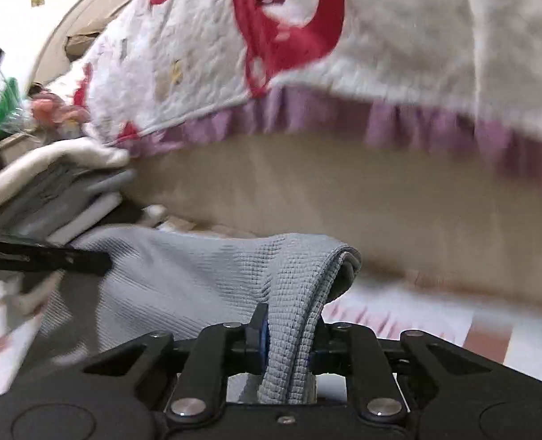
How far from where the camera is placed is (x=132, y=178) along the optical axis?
0.665 metres

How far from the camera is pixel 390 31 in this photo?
0.262m

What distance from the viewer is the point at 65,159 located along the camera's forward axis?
0.541 meters

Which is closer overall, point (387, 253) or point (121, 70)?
point (387, 253)

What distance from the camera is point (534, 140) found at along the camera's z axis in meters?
0.201

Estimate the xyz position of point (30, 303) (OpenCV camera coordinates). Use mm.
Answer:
(-469, 155, 506)

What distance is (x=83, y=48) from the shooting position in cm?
103.3

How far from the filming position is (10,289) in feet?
1.563

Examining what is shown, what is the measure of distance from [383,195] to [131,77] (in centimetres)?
59.8

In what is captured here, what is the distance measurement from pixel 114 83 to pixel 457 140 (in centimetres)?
79.1

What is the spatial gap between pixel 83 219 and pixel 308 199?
45.1 centimetres

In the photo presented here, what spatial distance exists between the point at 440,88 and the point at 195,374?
295 millimetres

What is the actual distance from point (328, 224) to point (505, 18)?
1.096ft

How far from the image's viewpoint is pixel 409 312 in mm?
319

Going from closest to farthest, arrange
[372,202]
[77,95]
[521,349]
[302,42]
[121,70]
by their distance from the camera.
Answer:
[521,349] < [302,42] < [372,202] < [121,70] < [77,95]

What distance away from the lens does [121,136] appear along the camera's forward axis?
77.9 centimetres

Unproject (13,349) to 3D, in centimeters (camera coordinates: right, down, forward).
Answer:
(-45.4, 21.8, 41.6)

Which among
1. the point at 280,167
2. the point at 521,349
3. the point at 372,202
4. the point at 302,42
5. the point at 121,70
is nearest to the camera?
the point at 521,349

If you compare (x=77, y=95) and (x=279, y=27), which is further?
(x=77, y=95)

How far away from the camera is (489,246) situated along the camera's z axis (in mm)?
289

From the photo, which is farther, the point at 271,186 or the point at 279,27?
the point at 271,186

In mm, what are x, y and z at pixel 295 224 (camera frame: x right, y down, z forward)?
(36, 7, 492)

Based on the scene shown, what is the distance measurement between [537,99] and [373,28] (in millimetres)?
166
